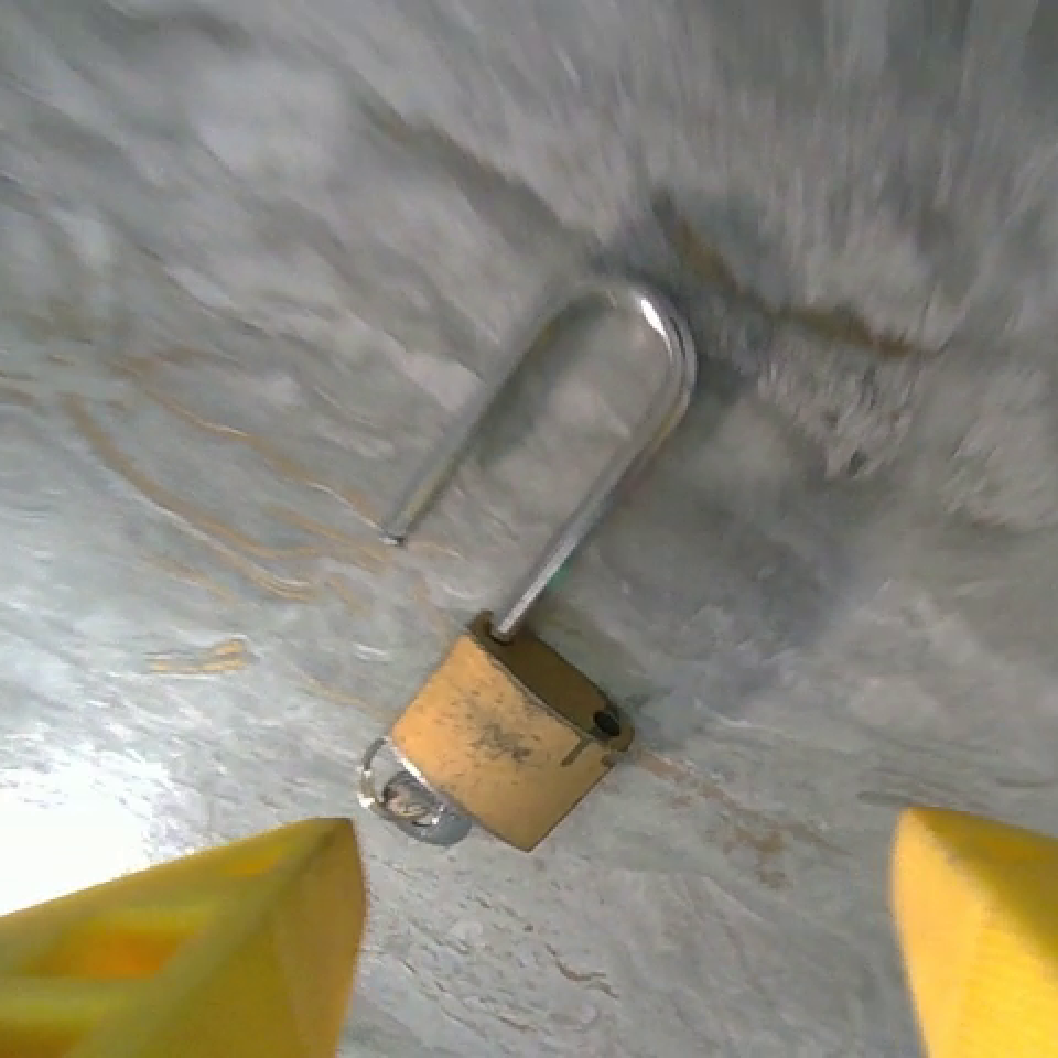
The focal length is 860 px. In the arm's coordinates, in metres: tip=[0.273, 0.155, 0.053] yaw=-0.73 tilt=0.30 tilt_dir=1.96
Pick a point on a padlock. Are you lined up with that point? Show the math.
Padlock: pixel (505, 739)
Spot straight below the gripper: (697, 685)
Offset right in the image: about -0.026 m
Offset up in the image: about -0.006 m
Image right, in the arm's axes = (cos(yaw), sin(yaw)) = (cos(-0.73), sin(-0.73)) = (0.745, -0.667)
Image up, in the arm's axes = (-sin(yaw), cos(yaw)) = (0.667, 0.745)
Move = offset right * image right + offset up * image up = -0.026 * (0.745, -0.667) + (-0.006) * (0.667, 0.745) = (-0.023, 0.013) m
New position = tip + move = (0.273, 0.155) + (-0.023, 0.013) = (0.250, 0.168) m
Length of the move = sqrt((-0.023)^2 + 0.013^2) = 0.026 m
Lined up (within 0.02 m)? 0.026 >= 0.02, so no
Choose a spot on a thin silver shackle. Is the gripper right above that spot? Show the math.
Thin silver shackle: pixel (600, 408)
Spot straight below the gripper: (697, 685)
Offset right in the image: about -0.013 m
Offset up in the image: about 0.042 m
Image right, in the arm's axes = (cos(yaw), sin(yaw)) = (cos(-0.73), sin(-0.73)) = (0.745, -0.667)
Image up, in the arm's axes = (-sin(yaw), cos(yaw)) = (0.667, 0.745)
Move = offset right * image right + offset up * image up = -0.013 * (0.745, -0.667) + 0.042 * (0.667, 0.745) = (0.018, 0.040) m
New position = tip + move = (0.273, 0.155) + (0.018, 0.040) = (0.291, 0.195) m
Length of the move = sqrt(0.018^2 + 0.040^2) = 0.044 m
Lined up (within 0.02 m)? 0.044 >= 0.02, so no
